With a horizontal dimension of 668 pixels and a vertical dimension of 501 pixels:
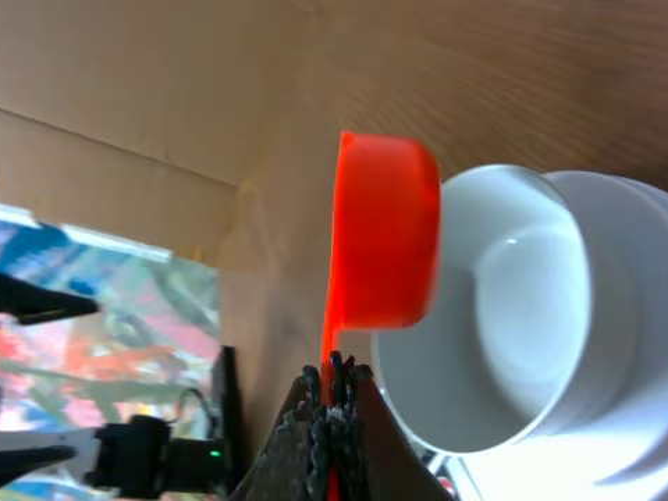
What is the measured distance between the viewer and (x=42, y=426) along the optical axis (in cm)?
118.9

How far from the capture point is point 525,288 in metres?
0.218

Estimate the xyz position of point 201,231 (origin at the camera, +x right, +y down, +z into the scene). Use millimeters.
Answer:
(-299, -42, 1006)

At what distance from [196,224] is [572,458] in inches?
36.27

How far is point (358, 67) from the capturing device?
585mm

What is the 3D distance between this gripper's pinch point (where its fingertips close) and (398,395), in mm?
125

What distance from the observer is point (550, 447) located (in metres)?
0.185

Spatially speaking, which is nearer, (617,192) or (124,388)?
(617,192)

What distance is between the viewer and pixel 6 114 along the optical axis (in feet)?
2.647

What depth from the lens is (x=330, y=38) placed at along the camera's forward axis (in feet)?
2.376

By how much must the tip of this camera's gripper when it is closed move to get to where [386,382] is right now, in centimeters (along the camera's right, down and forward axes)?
(2.8, 2.8, 12.2)

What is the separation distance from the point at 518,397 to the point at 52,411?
1.322 meters

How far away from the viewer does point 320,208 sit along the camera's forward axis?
568 millimetres

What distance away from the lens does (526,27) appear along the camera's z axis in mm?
322

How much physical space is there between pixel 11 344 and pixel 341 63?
1009mm

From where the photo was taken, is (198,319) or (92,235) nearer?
(92,235)

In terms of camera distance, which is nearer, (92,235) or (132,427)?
(132,427)

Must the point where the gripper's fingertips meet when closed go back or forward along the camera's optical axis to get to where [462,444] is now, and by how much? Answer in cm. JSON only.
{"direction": "forward", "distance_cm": 7.8}

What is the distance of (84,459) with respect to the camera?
496 millimetres

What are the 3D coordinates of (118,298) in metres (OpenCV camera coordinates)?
(-0.510, 0.114, 1.051)

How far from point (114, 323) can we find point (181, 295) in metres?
0.178

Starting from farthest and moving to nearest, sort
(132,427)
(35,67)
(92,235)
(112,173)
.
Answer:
(92,235) > (112,173) > (35,67) > (132,427)

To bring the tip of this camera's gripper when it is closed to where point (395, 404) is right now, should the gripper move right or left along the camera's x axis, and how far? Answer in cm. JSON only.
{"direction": "right", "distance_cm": 3.1}

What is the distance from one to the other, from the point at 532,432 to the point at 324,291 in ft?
1.179

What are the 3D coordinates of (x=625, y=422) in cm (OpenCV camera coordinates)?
(10.4, 6.1, 16.3)

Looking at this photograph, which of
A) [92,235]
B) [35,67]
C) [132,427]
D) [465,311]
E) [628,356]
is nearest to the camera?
[628,356]

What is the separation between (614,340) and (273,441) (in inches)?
5.00
